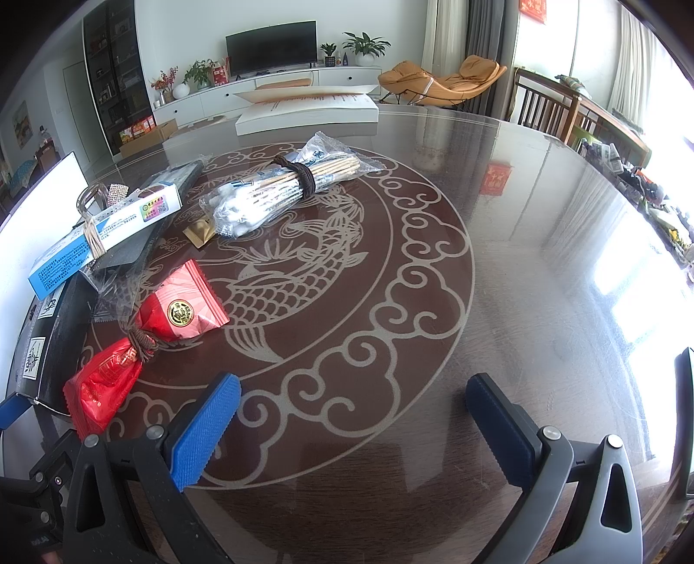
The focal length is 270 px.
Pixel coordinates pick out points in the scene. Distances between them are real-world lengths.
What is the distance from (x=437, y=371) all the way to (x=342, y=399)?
0.152 feet

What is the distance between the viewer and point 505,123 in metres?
0.398

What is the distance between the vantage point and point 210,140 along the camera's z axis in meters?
0.319

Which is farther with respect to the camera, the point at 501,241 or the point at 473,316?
the point at 501,241

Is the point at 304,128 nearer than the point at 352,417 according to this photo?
No

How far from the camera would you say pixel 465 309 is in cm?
14.0

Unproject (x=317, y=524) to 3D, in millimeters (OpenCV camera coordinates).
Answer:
(-14, 91, 79)

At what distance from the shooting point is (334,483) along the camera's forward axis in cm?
9.0

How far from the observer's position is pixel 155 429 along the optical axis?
0.062m

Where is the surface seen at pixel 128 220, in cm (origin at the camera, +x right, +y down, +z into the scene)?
(-16.1, -5.7, 13.8)

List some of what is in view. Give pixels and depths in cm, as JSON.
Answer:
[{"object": "large white flat box", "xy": [307, 113], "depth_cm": 30.5}]

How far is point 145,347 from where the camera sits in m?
0.104

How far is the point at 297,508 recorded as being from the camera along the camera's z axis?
0.272 ft

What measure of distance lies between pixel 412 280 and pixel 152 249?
0.649 feet

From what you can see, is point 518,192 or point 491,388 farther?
point 518,192

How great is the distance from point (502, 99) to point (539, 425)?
2565mm

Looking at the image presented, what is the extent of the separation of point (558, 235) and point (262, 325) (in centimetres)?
25.1

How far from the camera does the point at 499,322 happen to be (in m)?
0.135
